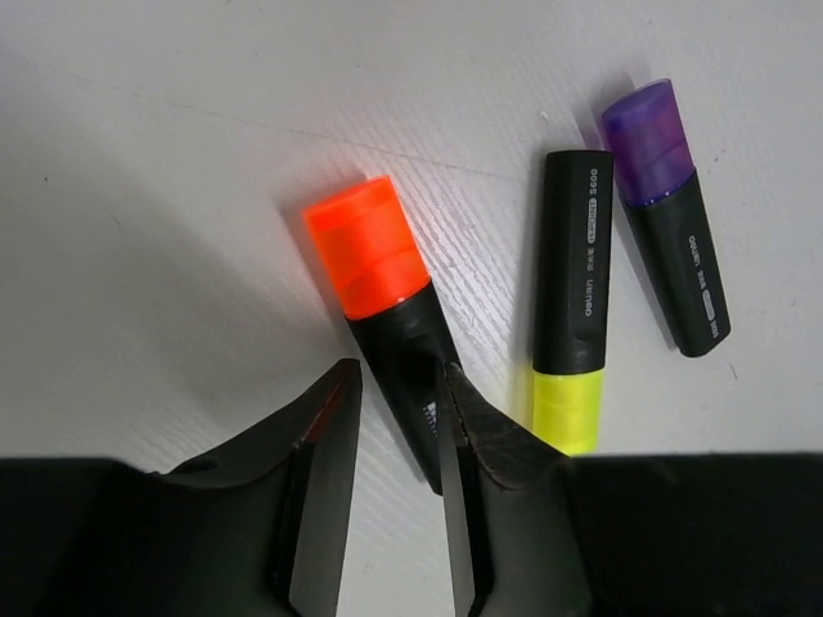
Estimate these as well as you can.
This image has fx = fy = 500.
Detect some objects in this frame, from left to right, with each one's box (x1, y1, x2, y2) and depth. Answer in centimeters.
orange highlighter: [303, 176, 460, 495]; 13.3 cm
yellow highlighter: [531, 150, 613, 455]; 16.0 cm
purple highlighter: [601, 80, 730, 357]; 16.4 cm

